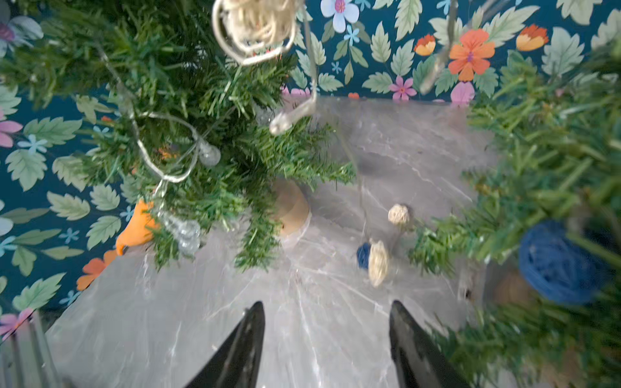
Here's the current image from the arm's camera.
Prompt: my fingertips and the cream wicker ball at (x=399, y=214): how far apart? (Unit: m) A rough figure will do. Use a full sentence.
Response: Measured at the fingertips, my distance to the cream wicker ball at (x=399, y=214) is 0.27 m.

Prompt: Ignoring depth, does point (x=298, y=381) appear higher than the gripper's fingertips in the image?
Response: No.

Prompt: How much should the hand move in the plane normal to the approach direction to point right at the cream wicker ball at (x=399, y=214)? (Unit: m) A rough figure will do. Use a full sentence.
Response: Aligning the claw with the cream wicker ball at (x=399, y=214) in the gripper's frame takes 0.12 m right and 0.10 m down.

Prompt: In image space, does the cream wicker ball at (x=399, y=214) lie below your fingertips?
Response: No.

